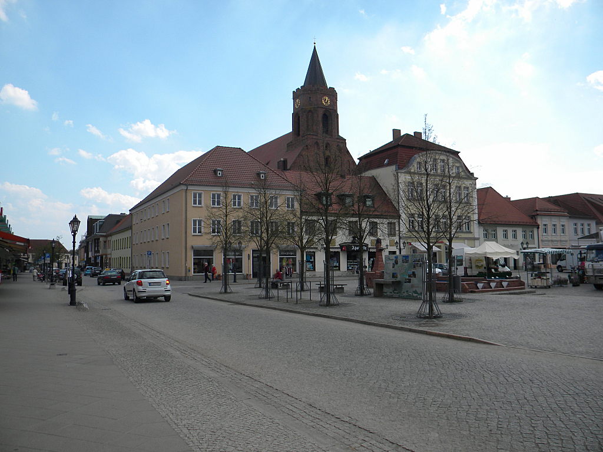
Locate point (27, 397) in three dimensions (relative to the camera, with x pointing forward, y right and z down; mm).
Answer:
(6449, -3547, 2217)

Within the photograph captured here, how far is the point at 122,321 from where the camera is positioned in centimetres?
1636

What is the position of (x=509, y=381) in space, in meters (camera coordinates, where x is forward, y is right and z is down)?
(7.23, 3.02, 2.25)

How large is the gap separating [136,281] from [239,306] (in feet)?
21.2

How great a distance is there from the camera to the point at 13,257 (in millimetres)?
41281

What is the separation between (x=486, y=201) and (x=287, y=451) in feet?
215

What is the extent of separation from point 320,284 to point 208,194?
1147 inches

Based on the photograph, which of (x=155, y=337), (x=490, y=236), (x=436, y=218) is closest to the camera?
(x=155, y=337)

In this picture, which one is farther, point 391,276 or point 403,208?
point 403,208

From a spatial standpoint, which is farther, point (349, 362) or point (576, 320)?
point (576, 320)

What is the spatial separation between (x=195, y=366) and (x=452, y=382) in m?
4.39

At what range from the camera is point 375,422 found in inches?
219

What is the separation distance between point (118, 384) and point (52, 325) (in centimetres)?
870

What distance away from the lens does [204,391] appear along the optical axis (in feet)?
23.2

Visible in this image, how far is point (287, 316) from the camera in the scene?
17.2m

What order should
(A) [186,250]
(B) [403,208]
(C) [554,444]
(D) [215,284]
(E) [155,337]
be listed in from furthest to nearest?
(A) [186,250] → (D) [215,284] → (B) [403,208] → (E) [155,337] → (C) [554,444]

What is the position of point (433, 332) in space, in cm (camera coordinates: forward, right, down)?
(1222, 323, 261)

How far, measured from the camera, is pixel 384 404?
6211mm

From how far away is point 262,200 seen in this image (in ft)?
126

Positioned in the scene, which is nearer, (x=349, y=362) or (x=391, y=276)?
(x=349, y=362)

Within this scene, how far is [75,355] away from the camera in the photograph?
9.74m

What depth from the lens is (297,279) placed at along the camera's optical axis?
1861 inches

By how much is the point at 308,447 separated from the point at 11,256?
1536 inches
